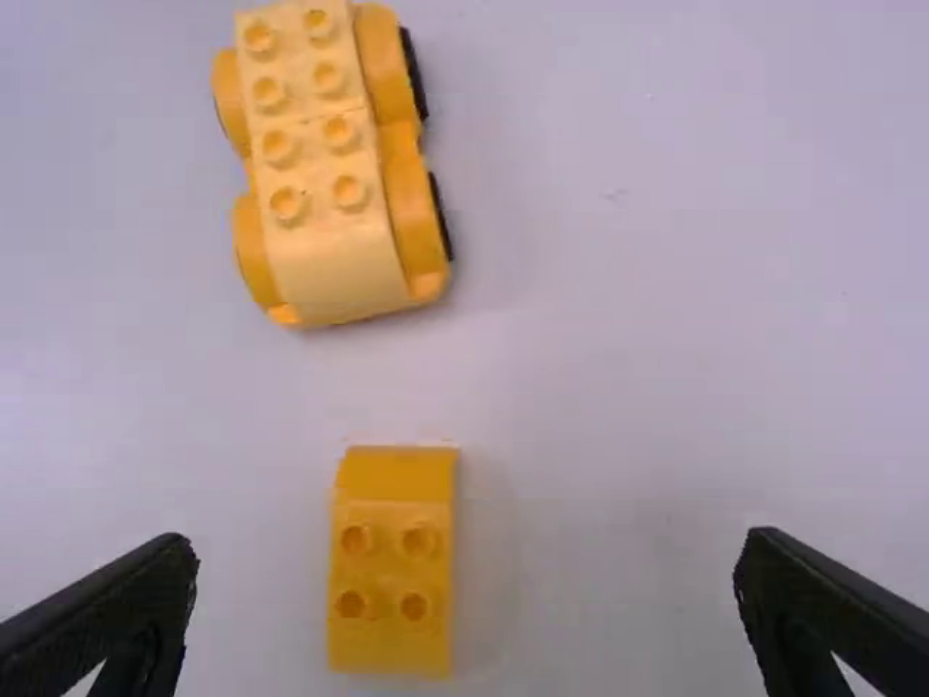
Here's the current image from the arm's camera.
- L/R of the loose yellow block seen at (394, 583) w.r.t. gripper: left
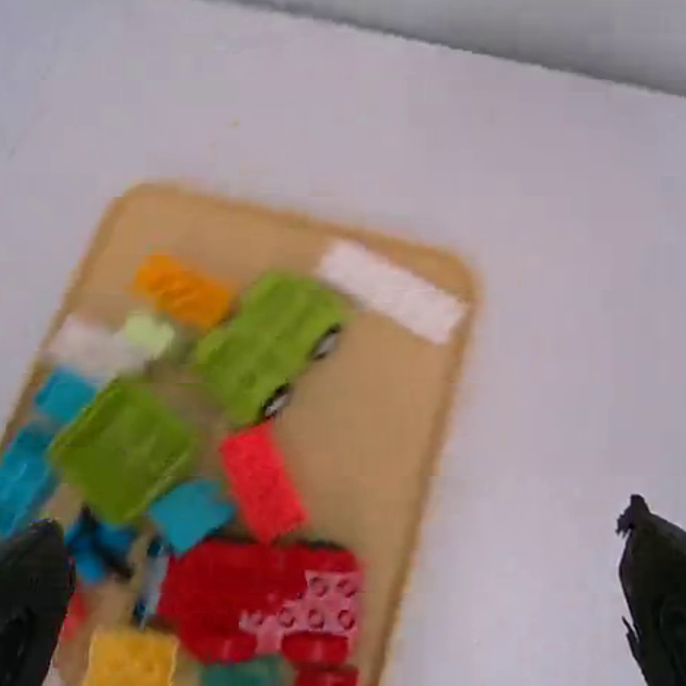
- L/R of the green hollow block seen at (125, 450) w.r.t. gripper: left
